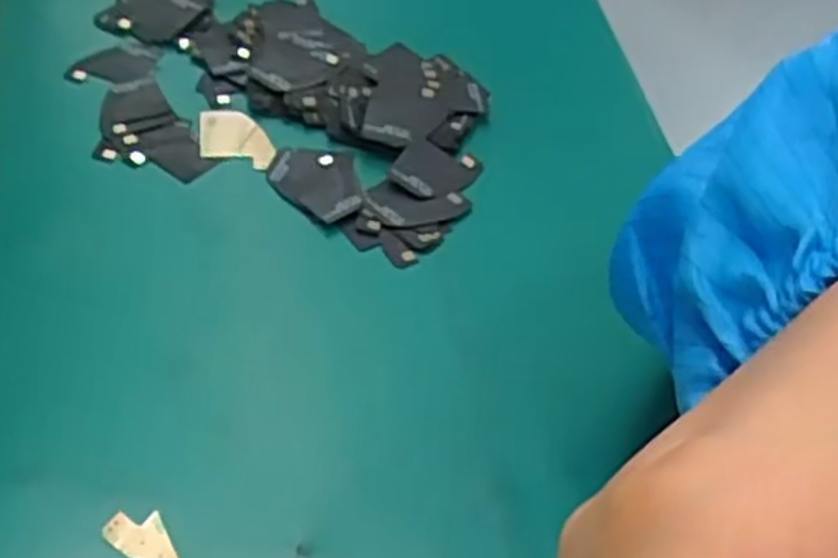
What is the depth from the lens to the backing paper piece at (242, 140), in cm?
39.2
